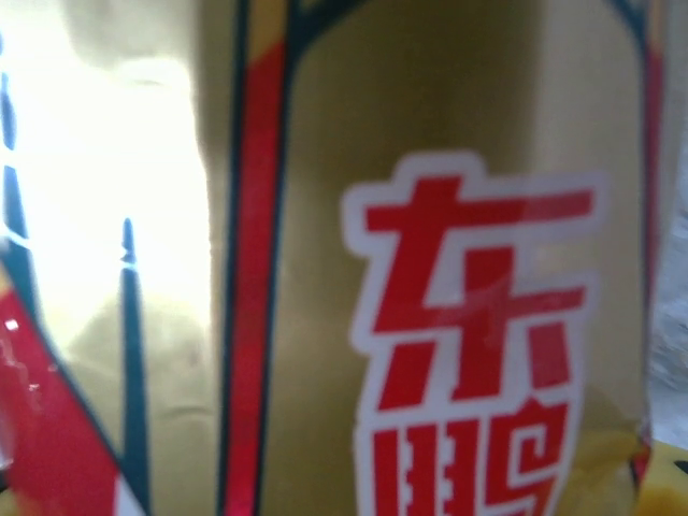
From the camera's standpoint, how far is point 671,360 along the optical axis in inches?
7.63

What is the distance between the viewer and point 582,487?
5.9cm

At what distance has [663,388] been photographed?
0.19 m

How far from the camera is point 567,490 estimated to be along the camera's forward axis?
0.193 feet

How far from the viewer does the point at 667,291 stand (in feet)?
0.66
